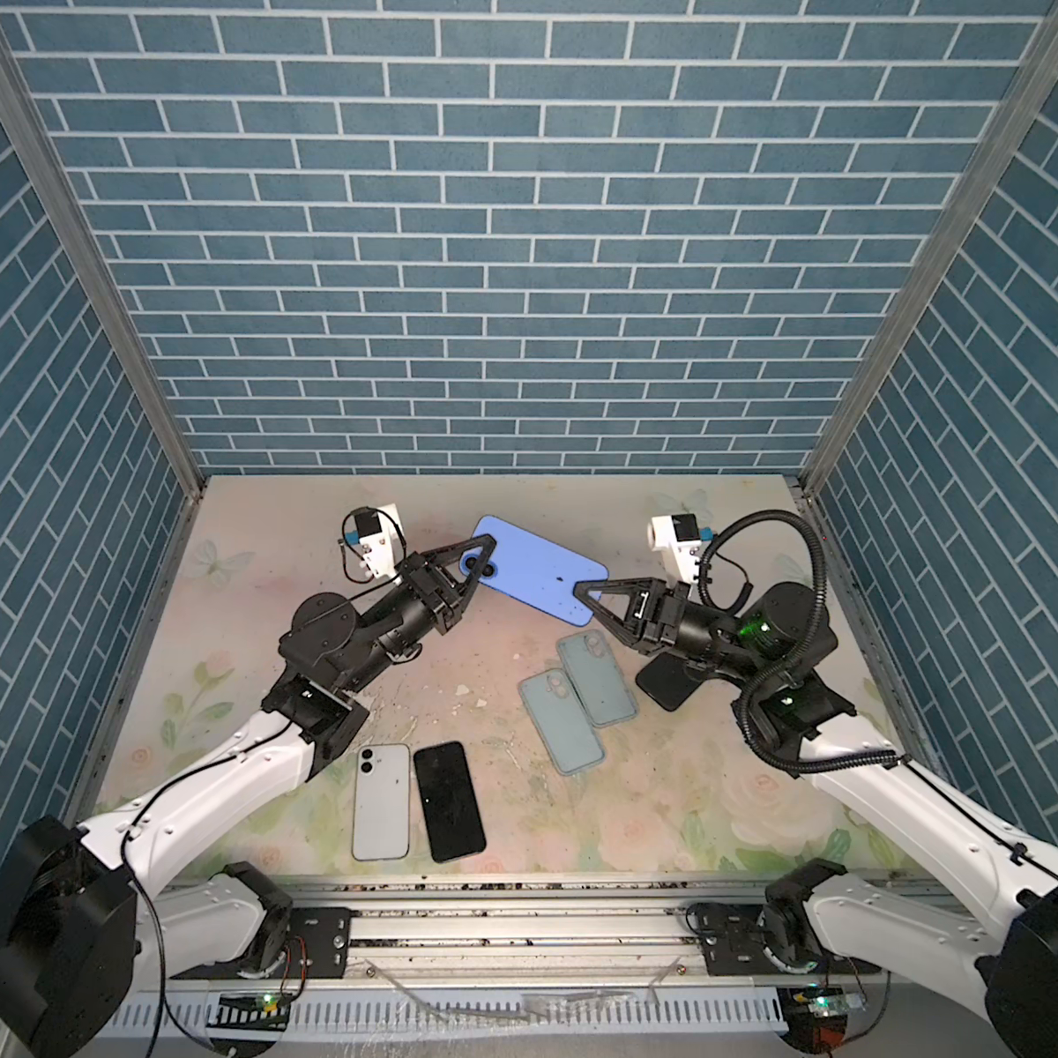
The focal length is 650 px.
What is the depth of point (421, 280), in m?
0.963
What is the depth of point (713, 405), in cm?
114.1
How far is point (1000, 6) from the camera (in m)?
0.724
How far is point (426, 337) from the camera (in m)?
1.032
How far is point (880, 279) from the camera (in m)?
0.963
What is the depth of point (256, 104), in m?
0.788
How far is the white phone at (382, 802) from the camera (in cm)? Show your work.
Physical span ≈ 15.3 cm
Edge pixels: (382, 741), (382, 863)
Span in the image = 863 - 741 = 122 px
Distance = focal length * physical span / span in the image = 650 * 15.3 / 122 = 81.5 cm
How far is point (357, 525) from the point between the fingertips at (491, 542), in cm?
14.0
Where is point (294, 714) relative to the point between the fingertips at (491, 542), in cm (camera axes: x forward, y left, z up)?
-9.7, 17.9, -15.4
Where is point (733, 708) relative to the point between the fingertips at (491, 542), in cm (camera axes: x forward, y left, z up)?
-7.1, -22.5, -15.5
